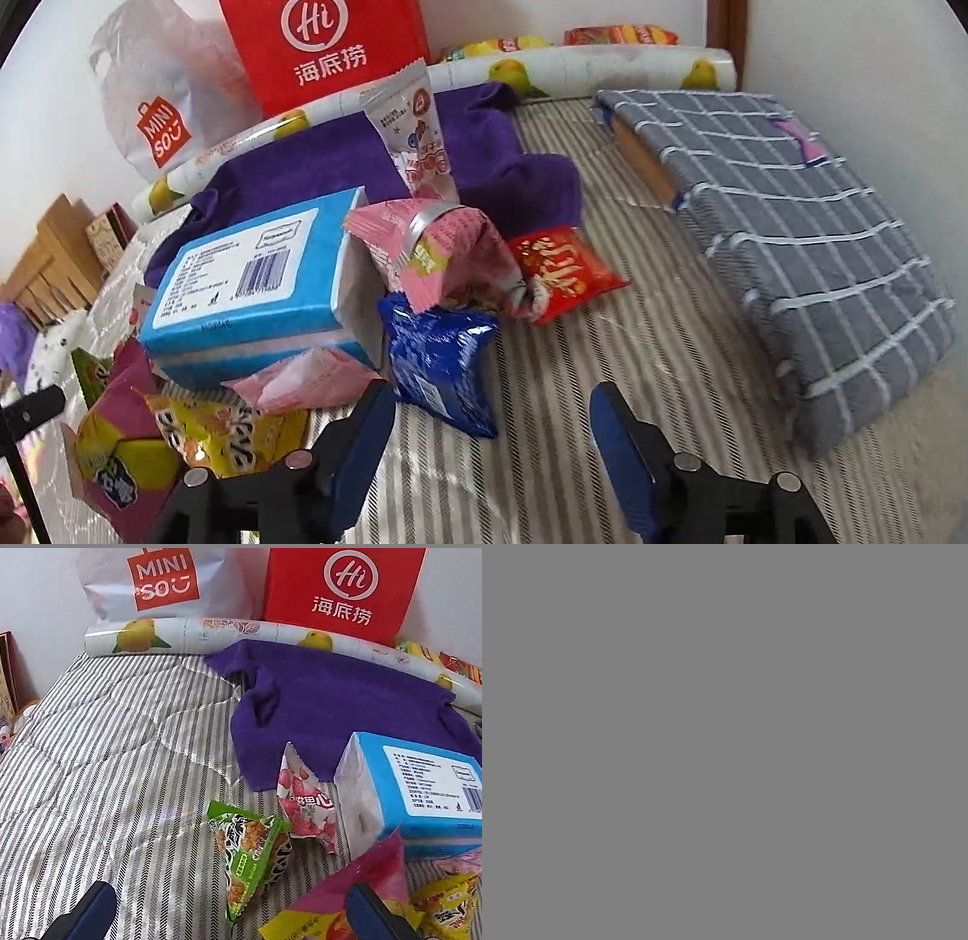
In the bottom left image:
depth of the fruit-print roll at column 190, row 635
Reply in plain English.
Answer:
The fruit-print roll at column 190, row 635 sits about 37.3cm away.
Tell me the distance between the camera and the green packet at column 251, row 853. Reply in plain English.
Answer:
Estimated at 14.1cm.
Determine whether the purple towel at column 330, row 703 is located at a distance greater than 56cm from the camera. (yes/no)
Answer:
No.
What distance separates the pink-and-yellow packet at column 335, row 900 from the camera? Reply in plain English.
Answer:
I'd say 13.1cm.
depth from camera for the spot at pixel column 246, row 842
Reply in plain English.
Answer:
I'd say 14.3cm.
The strawberry-print packet at column 307, row 806 — depth? Reply in plain English.
Answer:
Depth: 17.8cm.
